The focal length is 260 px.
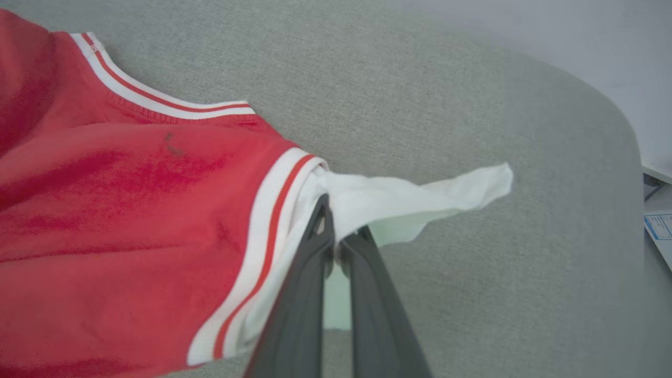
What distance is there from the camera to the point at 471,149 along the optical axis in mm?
220

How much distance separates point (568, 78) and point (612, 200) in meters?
0.140

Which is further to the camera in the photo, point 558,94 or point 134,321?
point 558,94

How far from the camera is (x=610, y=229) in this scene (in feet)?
0.748

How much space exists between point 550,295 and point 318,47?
0.941 feet

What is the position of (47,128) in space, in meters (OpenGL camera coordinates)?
(-0.194, 0.039, -0.165)

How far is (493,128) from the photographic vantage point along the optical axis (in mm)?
230

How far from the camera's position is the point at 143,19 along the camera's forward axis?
215mm

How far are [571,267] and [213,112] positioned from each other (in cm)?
31.7

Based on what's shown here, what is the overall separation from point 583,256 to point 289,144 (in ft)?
0.875

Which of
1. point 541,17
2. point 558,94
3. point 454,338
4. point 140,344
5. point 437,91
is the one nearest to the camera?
point 140,344

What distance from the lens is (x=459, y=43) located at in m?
0.259

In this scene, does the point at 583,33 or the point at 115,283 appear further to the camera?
the point at 583,33

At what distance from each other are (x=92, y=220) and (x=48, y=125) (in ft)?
0.244

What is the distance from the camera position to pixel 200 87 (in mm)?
202

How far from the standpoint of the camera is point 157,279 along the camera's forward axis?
0.505 feet

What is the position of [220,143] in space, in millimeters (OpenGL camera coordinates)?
(-74, 28, -166)

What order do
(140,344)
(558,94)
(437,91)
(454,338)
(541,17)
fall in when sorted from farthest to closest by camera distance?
(541,17), (558,94), (437,91), (454,338), (140,344)

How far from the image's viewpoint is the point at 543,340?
0.194 metres

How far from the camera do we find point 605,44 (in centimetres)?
38.8

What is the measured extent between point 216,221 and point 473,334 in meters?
0.200

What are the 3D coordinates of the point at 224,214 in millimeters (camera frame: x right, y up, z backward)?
(-70, -18, -164)

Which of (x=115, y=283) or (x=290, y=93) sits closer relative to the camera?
(x=115, y=283)
